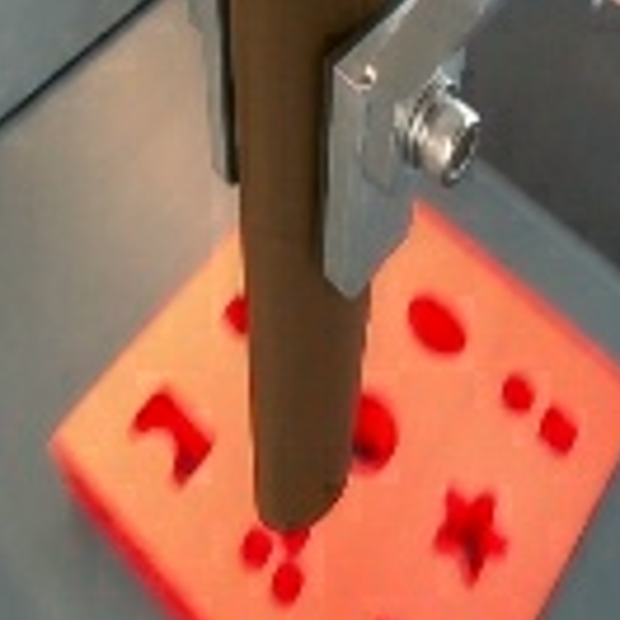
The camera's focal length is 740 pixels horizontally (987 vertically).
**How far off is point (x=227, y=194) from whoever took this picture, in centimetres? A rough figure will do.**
approximately 52 centimetres

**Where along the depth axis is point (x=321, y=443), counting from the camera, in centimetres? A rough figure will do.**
approximately 20 centimetres

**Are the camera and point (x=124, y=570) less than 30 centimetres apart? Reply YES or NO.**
NO

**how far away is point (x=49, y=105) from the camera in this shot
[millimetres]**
approximately 550 millimetres

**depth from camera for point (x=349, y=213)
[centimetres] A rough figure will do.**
approximately 13 centimetres

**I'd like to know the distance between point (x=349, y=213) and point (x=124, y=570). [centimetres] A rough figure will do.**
approximately 31 centimetres

